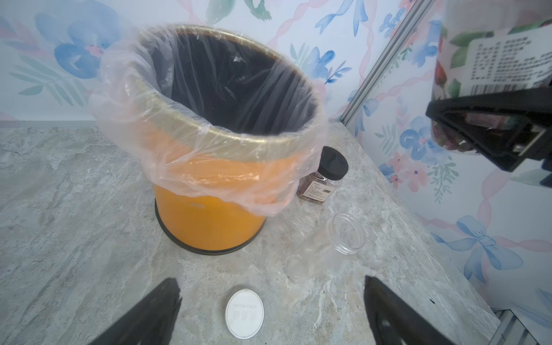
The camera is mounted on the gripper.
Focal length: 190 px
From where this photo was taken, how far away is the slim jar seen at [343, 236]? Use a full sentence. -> In camera coordinates, the slim jar seen at [343, 236] has a depth of 10.3 in.
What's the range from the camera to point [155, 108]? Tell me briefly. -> From the lens, point [155, 108] is about 6.1 in away.
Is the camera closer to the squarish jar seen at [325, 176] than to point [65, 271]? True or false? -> False.
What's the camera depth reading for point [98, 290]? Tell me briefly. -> The distance between the lens and point [98, 290] is 11.0 in.
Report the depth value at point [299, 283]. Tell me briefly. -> Point [299, 283] is at a depth of 14.7 in.
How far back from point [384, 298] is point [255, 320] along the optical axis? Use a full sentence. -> How much farther point [255, 320] is than point [384, 298] from the camera: 9.4 in.
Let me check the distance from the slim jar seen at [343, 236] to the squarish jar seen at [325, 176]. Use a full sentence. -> The vector from the slim jar seen at [343, 236] to the squarish jar seen at [325, 176] has a length of 7.2 in.
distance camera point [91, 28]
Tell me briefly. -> Point [91, 28] has a depth from the camera of 13.7 in.
